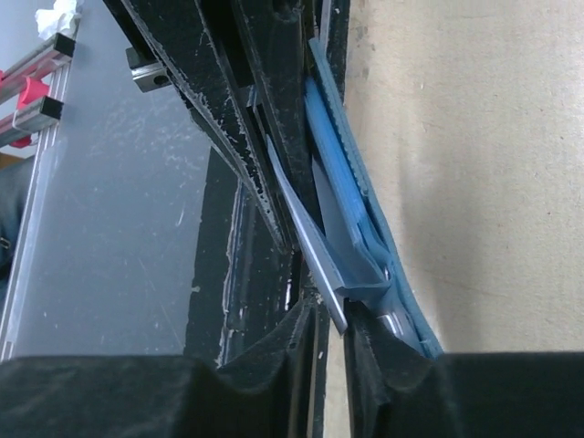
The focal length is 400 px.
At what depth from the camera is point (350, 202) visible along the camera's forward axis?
11.5cm

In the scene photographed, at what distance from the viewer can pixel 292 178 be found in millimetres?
133

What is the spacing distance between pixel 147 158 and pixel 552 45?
1.309 feet

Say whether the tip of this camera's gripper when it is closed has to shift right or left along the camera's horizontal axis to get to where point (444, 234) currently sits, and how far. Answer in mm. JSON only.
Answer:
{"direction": "right", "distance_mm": 76}

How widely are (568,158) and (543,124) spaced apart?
0.077 ft

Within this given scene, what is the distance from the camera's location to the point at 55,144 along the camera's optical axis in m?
0.668

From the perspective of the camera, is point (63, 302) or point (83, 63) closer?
point (63, 302)

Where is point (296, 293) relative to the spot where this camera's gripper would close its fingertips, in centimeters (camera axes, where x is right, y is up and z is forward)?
(-1.0, -1.7, 14.8)

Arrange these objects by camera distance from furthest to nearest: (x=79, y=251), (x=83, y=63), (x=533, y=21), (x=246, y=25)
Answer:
(x=83, y=63), (x=79, y=251), (x=533, y=21), (x=246, y=25)

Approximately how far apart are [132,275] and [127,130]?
7.29 inches

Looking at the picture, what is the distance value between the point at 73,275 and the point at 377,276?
0.516m

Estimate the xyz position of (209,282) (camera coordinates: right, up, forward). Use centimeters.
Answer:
(-7.0, -5.4, 34.8)

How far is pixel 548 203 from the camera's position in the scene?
19.0 cm

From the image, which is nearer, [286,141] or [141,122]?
[286,141]

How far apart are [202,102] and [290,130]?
28 mm

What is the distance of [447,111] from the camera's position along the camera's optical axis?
9.35 inches

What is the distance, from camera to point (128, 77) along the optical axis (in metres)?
0.536

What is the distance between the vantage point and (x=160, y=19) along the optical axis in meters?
0.112

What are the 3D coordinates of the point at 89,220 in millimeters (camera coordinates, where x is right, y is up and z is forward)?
(-254, -2, 529)

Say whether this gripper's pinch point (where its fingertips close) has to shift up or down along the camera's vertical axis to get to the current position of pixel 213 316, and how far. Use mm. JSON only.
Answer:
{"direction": "down", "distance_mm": 43}

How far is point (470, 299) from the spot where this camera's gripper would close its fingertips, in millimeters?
105

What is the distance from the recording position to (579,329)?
0.562ft

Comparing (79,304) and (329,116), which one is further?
(79,304)

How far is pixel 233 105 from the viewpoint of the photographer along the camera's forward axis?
125 mm

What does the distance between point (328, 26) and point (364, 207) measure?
0.256 metres

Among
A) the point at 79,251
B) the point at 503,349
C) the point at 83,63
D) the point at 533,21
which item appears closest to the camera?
the point at 503,349

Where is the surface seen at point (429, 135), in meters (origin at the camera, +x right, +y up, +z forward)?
(0.087, 0.053, 0.243)
